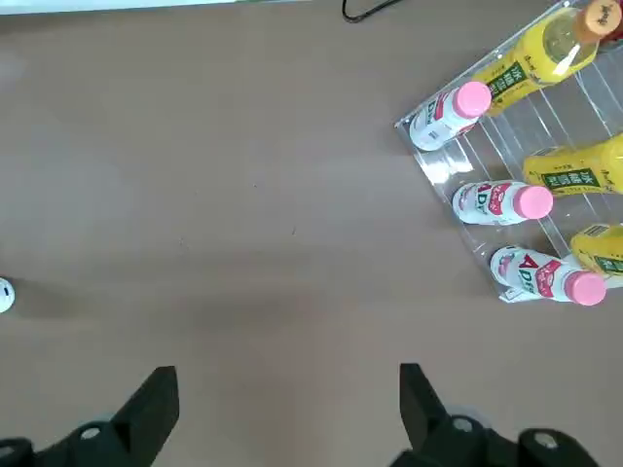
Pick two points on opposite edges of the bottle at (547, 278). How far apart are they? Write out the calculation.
Physical size ≈ 5.6 cm
Edge pixels: (542, 295), (554, 256)
Size in the image = √((554 - 542)² + (295 - 256)²) = 41 px
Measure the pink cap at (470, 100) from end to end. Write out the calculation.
Physical size ≈ 4.1 cm
Edge pixels: (453, 100), (491, 100)
Size in the image = 491 - 453 = 38 px
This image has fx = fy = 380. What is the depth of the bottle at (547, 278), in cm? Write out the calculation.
Distance = focal length · physical size / size in the image = 380 · 5.6 / 41 = 51.9 cm
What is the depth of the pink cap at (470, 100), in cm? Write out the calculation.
Distance = focal length · physical size / size in the image = 380 · 4.1 / 38 = 41.0 cm
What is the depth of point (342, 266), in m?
0.639
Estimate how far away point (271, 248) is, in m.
0.641
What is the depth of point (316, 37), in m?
0.608
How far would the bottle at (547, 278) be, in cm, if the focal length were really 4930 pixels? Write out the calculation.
Distance = focal length · physical size / size in the image = 4930 · 5.6 / 41 = 673.4 cm
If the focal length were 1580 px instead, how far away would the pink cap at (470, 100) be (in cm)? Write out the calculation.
Distance = focal length · physical size / size in the image = 1580 · 4.1 / 38 = 170.5 cm
